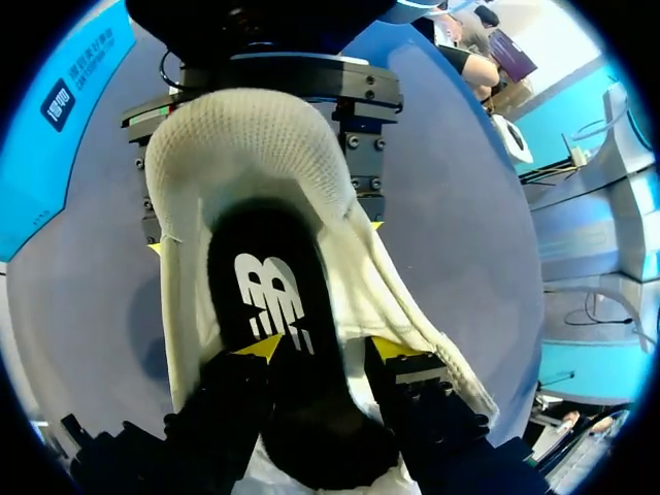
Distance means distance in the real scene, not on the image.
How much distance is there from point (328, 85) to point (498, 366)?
33.1 cm

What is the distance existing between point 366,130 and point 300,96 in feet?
0.12

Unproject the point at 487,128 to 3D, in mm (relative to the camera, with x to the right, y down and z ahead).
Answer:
(273, -213, 254)

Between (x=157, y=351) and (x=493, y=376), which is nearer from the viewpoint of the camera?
(x=157, y=351)

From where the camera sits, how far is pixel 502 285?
203mm

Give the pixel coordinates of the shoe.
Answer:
(249, 135)

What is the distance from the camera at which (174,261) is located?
0.06 metres

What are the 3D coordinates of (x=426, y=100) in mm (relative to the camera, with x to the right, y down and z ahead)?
(131, -202, 217)

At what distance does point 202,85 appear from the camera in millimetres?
57

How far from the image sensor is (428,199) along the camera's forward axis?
185 millimetres

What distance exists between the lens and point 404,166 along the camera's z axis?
18.4cm

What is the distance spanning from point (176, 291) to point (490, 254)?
278 mm

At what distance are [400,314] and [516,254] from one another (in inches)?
10.49

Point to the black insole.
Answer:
(273,290)

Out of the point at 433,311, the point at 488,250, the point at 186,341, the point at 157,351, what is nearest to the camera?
the point at 186,341

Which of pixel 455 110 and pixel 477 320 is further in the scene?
pixel 455 110

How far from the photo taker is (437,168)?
196 millimetres

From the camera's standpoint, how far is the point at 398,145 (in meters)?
0.19

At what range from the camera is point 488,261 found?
199 mm
